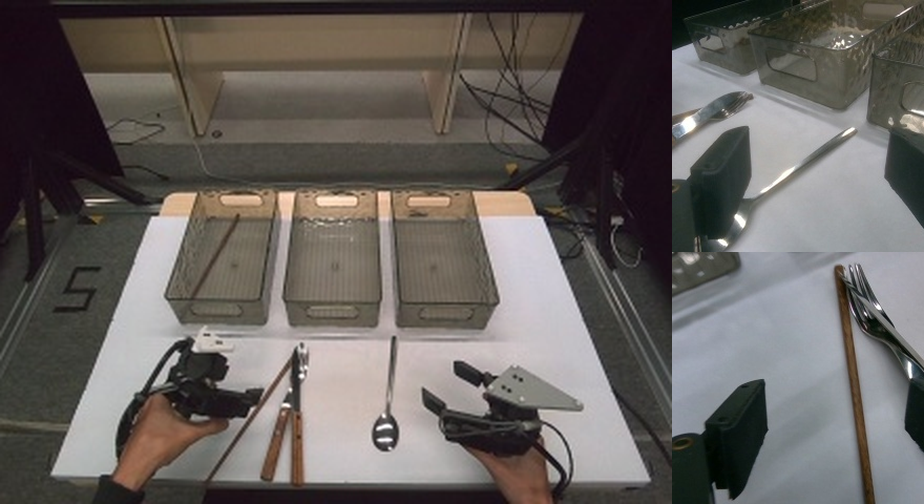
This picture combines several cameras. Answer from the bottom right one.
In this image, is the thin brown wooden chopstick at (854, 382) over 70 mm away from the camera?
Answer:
Yes.
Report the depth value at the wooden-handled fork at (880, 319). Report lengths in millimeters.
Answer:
159
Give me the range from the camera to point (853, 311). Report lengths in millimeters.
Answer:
169
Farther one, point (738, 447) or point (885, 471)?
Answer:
point (885, 471)
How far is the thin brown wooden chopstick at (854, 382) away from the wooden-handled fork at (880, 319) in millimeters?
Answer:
51
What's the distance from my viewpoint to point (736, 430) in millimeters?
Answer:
69
